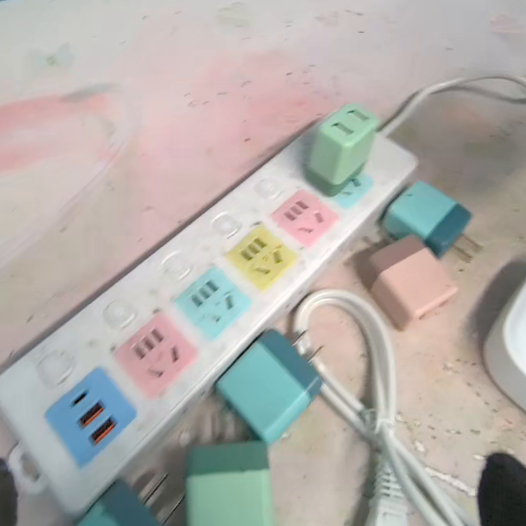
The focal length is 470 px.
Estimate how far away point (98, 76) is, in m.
0.447
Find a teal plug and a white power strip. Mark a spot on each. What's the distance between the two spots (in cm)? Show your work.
Teal plug: at (268, 387), depth ≈ 25.7 cm
White power strip: at (99, 390), depth ≈ 24.9 cm
Offset across the image ≈ 8.9 cm
Depth offset = 25.7 − 24.9 = 0.8 cm
Straight-line distance = √(offset across the image² + depth offset²) = √(8.9² + 0.8²) = 8.9 cm
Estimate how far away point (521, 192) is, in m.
0.385
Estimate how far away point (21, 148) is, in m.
0.390
